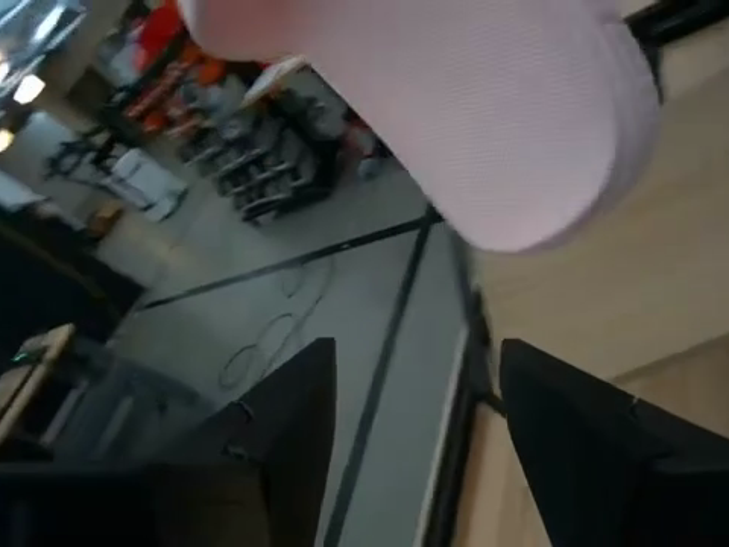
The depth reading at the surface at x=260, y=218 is 386 cm.
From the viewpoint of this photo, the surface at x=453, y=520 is 45 cm away.
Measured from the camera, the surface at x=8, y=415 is 204 cm away.
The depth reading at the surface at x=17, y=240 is 411 cm.
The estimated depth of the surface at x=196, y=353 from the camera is 324 cm.
